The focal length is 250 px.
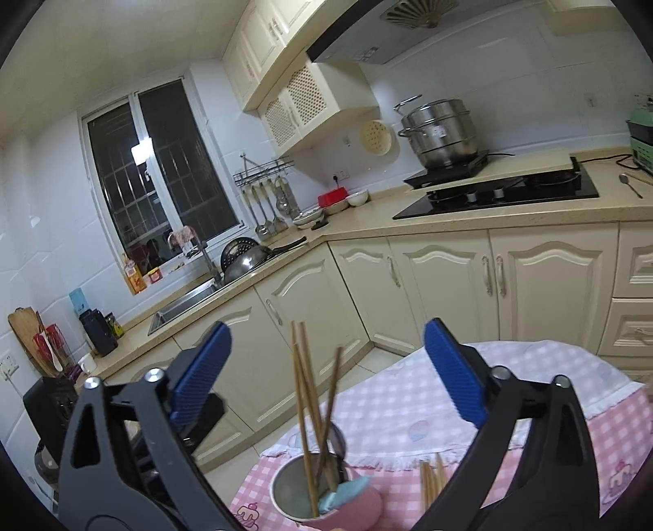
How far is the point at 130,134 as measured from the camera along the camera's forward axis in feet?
3.918

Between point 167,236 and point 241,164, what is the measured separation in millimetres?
701

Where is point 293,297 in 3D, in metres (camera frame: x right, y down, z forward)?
(-0.167, 0.216, 1.168)

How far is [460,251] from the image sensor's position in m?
0.710

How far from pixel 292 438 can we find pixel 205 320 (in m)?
0.770

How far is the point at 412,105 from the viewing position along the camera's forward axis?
44.42 inches

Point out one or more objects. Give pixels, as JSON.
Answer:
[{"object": "cup", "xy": [359, 505]}]

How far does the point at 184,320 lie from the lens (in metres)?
0.879

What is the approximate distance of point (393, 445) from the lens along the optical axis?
24.7 cm

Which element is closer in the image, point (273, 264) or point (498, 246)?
point (498, 246)

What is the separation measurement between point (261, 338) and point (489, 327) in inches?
37.21

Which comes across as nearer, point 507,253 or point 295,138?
point 507,253

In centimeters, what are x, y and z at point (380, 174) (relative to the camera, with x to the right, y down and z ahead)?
(32.6, -49.2, 153.1)

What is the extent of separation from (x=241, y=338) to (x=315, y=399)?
94.3 cm

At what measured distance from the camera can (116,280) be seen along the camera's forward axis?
1114mm

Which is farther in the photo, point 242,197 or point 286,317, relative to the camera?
point 242,197

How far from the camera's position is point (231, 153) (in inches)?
61.01

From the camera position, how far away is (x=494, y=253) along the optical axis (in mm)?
619
